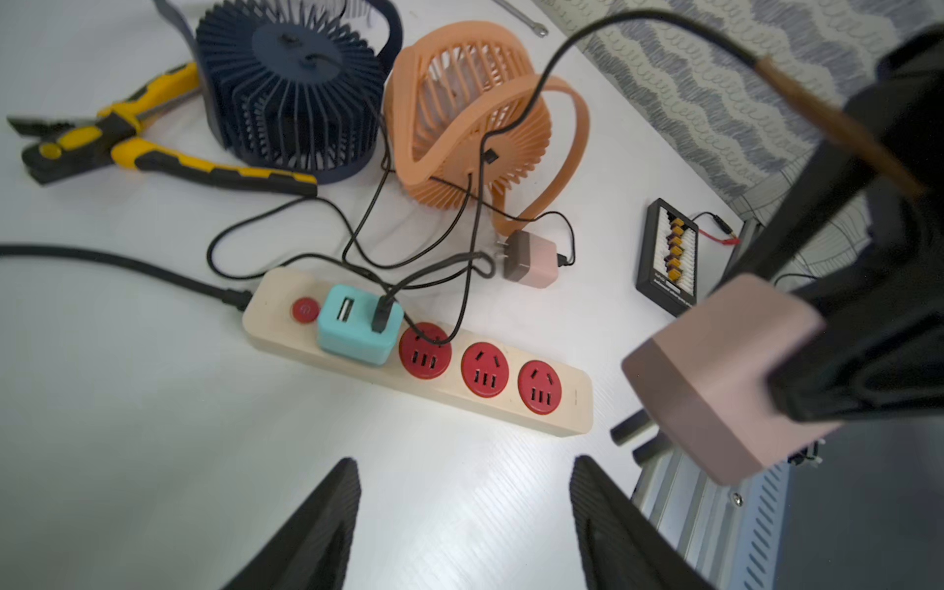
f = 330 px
**Which direction, left or right, would the dark fan at x=293, y=76 need to go to end up on the other side of the orange fan at x=463, y=80 as seen by the camera?**
Right.

**Shifting the gripper to the camera's right: is that moving closer to the adapter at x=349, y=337?**
No.

**Which way would you flick the dark fan at x=293, y=76, right or left from the camera's view, to shrink its gap to the orange fan at x=463, y=80?**
Right.

**If you push the adapter sideways from its right side, as seen from the camera, does it move toward the gripper or away from the gripper?**
Away from the gripper.

